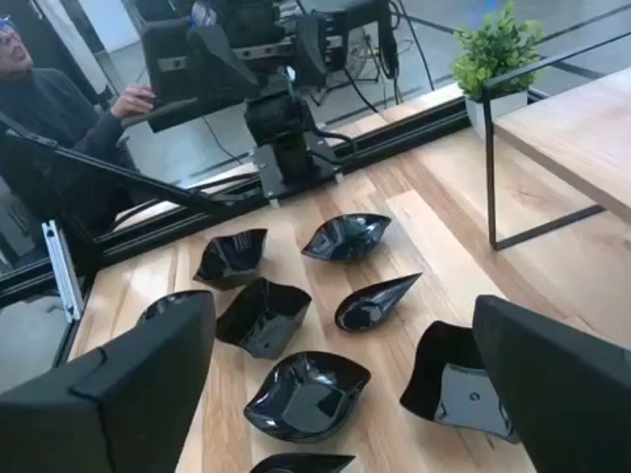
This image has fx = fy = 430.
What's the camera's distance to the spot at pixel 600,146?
301 millimeters
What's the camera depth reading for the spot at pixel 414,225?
527 millimeters
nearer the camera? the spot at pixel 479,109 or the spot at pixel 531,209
the spot at pixel 531,209
